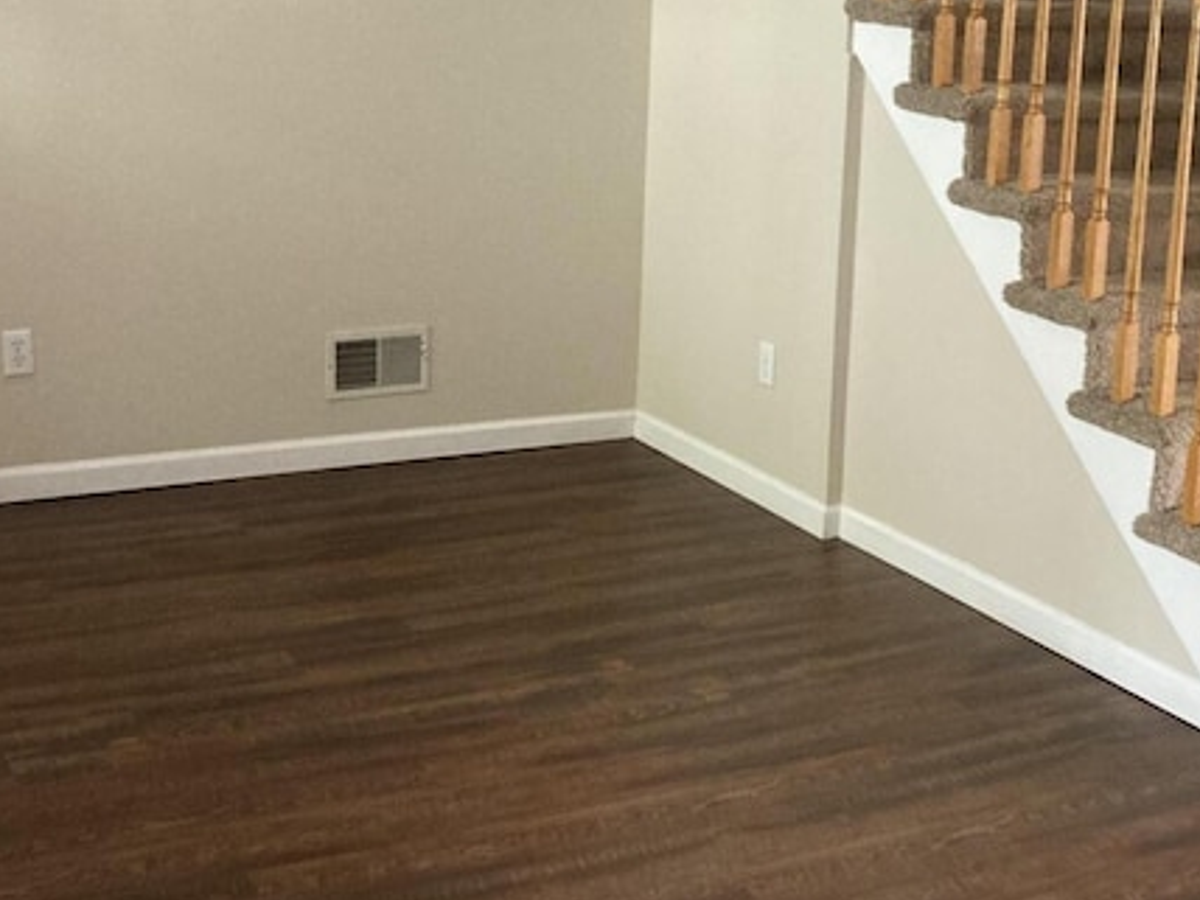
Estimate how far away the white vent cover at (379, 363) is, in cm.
521.1
